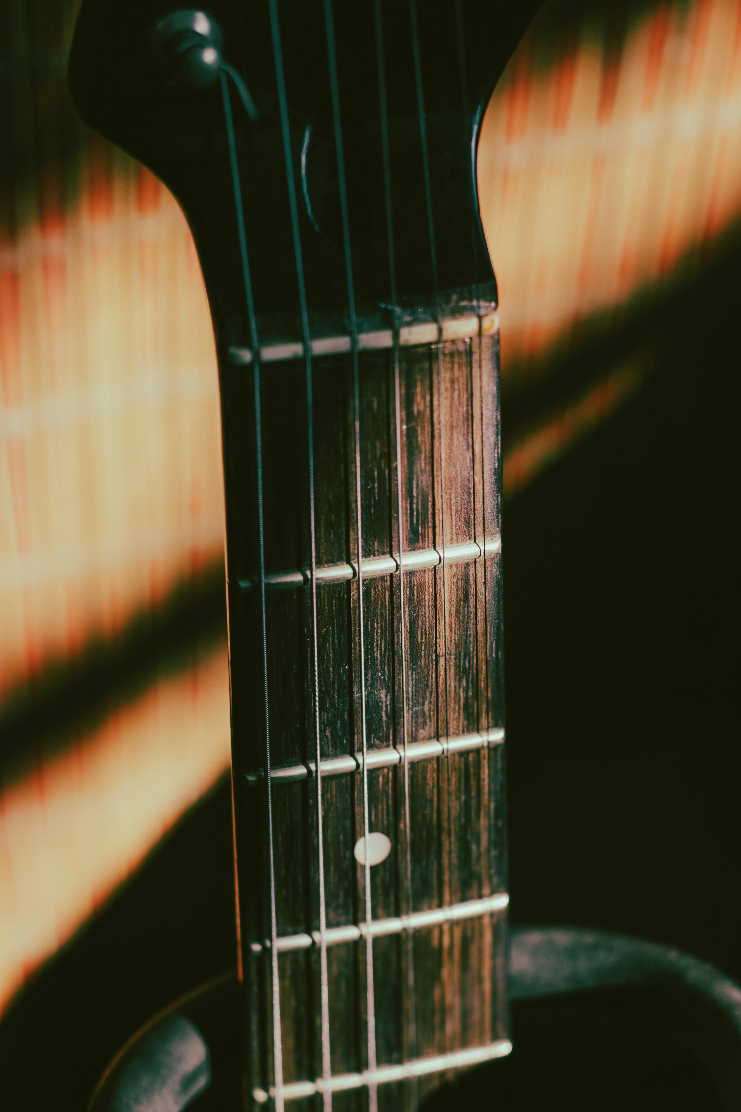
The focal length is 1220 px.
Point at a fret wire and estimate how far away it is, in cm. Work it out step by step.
Location: (392, 923)
Endpoints: (252, 950), (508, 903)
Size in the image = √((508 − 252)² + (950 − 903)²) = 260 px
Actual size ≈ 4.5 cm
Distance = focal length × actual size ÷ size in the image = 1220 × 4.5 ÷ 260 = 21.1 cm
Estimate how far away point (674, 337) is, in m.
0.28
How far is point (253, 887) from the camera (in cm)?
20.0
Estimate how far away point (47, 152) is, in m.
0.23
